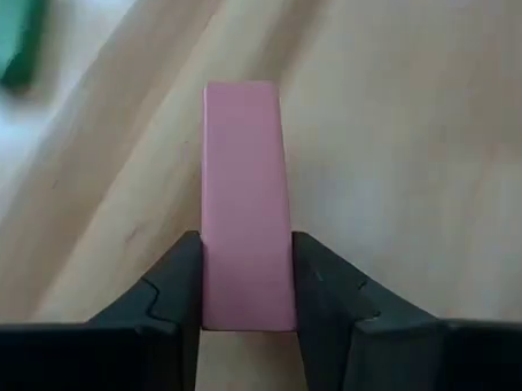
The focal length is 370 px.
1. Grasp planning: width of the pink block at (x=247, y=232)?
23 mm
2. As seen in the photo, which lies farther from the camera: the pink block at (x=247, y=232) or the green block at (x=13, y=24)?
the green block
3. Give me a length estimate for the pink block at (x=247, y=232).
71 mm
